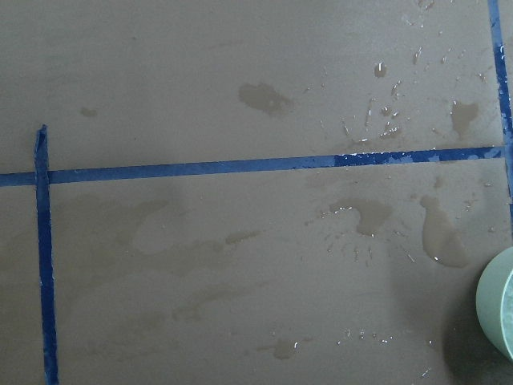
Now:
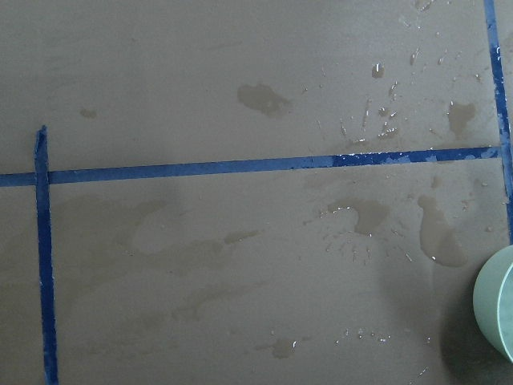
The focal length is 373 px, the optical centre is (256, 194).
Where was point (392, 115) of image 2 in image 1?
[394, 114]
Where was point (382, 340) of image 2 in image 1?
[384, 341]
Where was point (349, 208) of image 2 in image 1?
[351, 208]
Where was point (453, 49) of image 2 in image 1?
[456, 48]
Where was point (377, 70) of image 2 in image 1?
[379, 69]
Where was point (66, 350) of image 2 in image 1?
[66, 351]
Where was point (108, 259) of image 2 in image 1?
[109, 259]
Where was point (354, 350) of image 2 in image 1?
[356, 351]
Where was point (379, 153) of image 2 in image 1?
[381, 153]
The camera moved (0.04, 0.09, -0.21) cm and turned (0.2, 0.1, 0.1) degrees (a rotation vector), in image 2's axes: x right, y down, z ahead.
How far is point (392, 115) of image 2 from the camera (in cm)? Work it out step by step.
Same point in image 1: (394, 114)
Lens distortion: small
Without the rotation = (394, 114) rotated by (-0.2, -0.1, -0.1) degrees = (393, 115)
Parallax in x = 393 − 392 = 1 px, too small to triangulate
Estimated depth ≈ 32.4 cm
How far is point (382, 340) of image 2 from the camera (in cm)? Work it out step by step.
Same point in image 1: (384, 341)
Lens distortion: small
Without the rotation = (384, 341) rotated by (-0.2, -0.1, -0.1) degrees = (384, 342)
Parallax in x = 384 − 382 = 2 px, too small to triangulate
Estimated depth ≈ 31.4 cm
